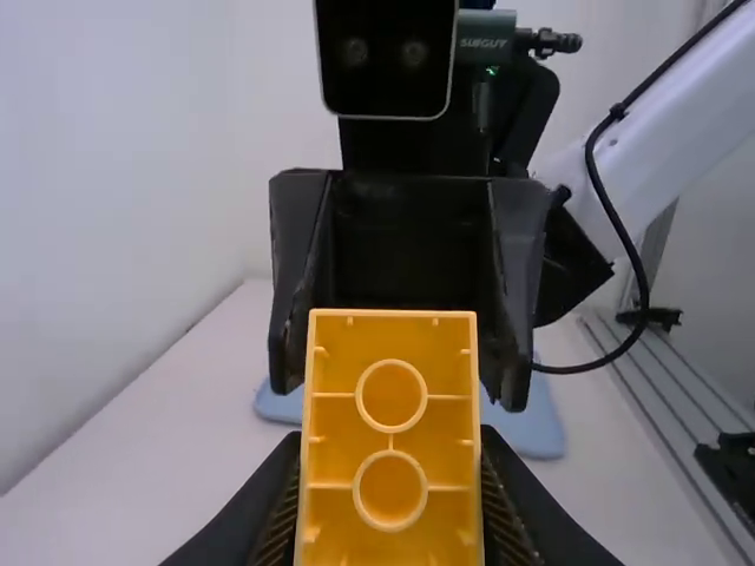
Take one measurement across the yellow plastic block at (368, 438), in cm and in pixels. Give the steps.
True size: about 3.2 cm
Edges: (302, 438), (479, 438)
Size in the image = 479 - 302 = 177 px
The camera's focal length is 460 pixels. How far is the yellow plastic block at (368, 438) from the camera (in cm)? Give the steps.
Distance from the camera = focal length * true size / size in the image = 460 * 3.2 / 177 = 8.3 cm
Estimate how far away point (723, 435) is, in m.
0.517
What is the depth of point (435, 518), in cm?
7.8
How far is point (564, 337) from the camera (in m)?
0.820
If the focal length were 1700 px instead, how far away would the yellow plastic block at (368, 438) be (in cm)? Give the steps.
Distance from the camera = focal length * true size / size in the image = 1700 * 3.2 / 177 = 30.7 cm
